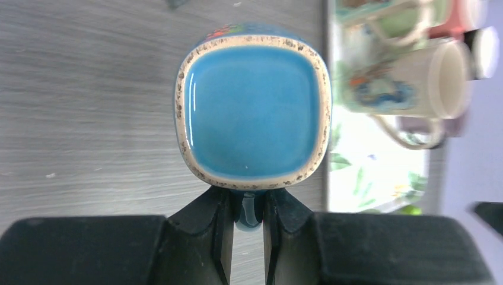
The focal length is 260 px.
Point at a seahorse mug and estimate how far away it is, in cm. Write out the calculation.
Pixel: (252, 104)
Edge pixels: (174, 107), (331, 107)
Size in the image = 331 - 174 = 157 px
Actual size ≈ 5.4 cm
Distance from the camera = focal length * actual size / size in the image = 260 * 5.4 / 157 = 8.9 cm
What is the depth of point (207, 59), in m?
0.085
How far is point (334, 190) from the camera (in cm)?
42.3
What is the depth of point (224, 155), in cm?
9.2
